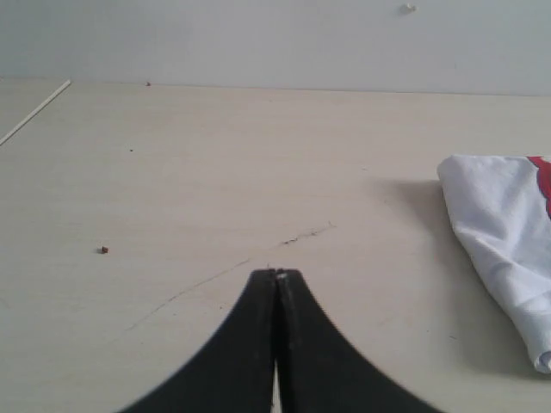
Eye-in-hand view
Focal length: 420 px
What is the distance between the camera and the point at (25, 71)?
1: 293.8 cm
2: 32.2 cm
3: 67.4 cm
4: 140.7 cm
3

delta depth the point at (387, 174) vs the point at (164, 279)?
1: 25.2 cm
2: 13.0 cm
2

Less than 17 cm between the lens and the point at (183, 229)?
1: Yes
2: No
2

